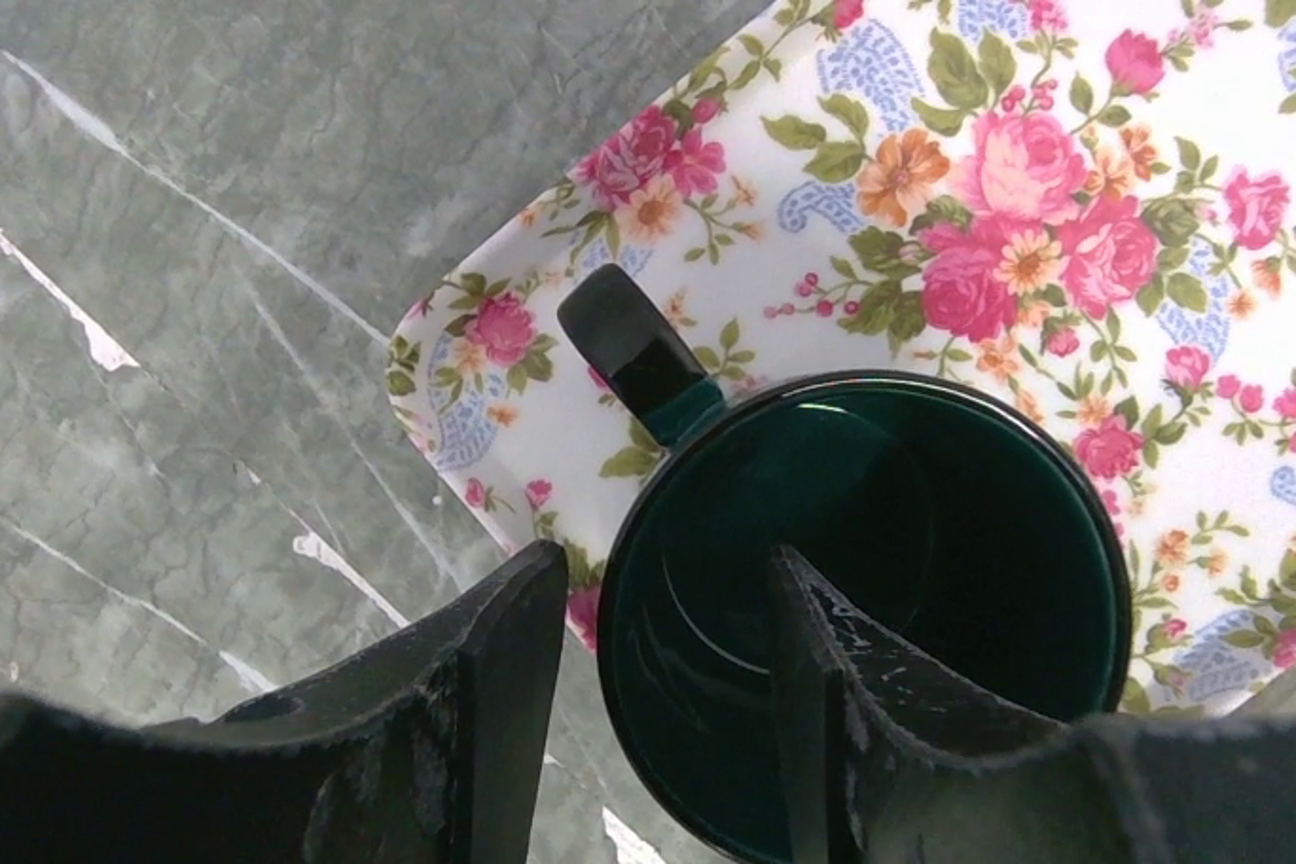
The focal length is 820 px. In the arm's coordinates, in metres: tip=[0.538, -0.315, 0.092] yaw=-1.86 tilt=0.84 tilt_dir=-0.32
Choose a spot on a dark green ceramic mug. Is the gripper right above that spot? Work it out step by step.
Dark green ceramic mug: at (872, 465)
Spot straight below the gripper: (661, 555)
Offset right in the image ≈ 0.047 m
Offset up in the image ≈ 0.015 m
Image right, in the arm's axes = (cos(yaw), sin(yaw)) = (cos(-1.86), sin(-1.86)) = (-0.285, -0.958)
Image up, in the arm's axes = (-sin(yaw), cos(yaw)) = (0.958, -0.285)
Move = offset right * image right + offset up * image up = 0.047 * (-0.285, -0.958) + 0.015 * (0.958, -0.285) = (0.001, -0.049) m
Target = tip + move = (0.538, -0.315) + (0.001, -0.049) = (0.539, -0.364) m
Length of the move = sqrt(0.001^2 + (-0.049)^2) = 0.049 m
Lined up (within 0.02 m)? 0.049 >= 0.02, so no
